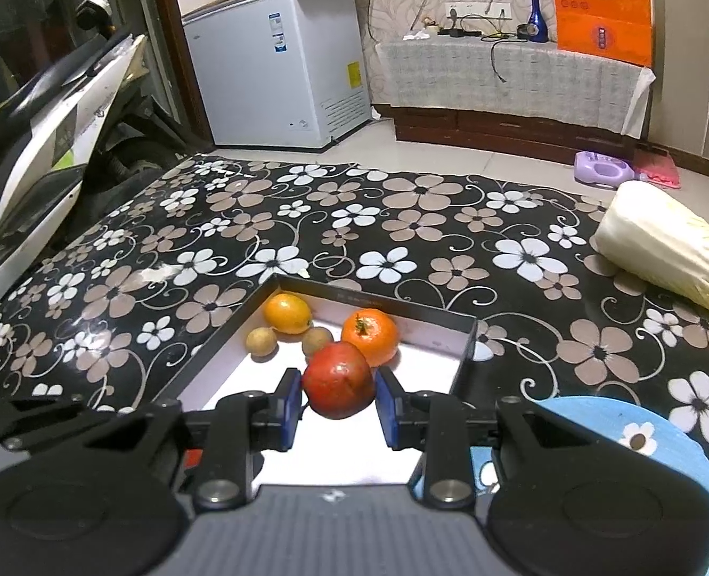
Is the white freezer at (x=275, y=59) farther from the camera than the spot at (x=303, y=463)? Answer yes or no.

yes

Tell me if the spot at (x=543, y=29) is nearer to the camera than 80 centimetres. Answer yes or no.

no

In this photo, does the scooter at (x=62, y=129) lie less than 40 centimetres from the point the shot was taken from? Answer yes or no.

no

Would the spot at (x=292, y=184) be more than 100 centimetres from the camera in this shot? Answer yes or no.

no

The spot at (x=37, y=466) vs the spot at (x=101, y=252): is the first one farther from the camera? Answer yes or no.

no

i need the depth for the spot at (x=473, y=247)
Measure in cm. Round it. Write numbers in words.

forty centimetres

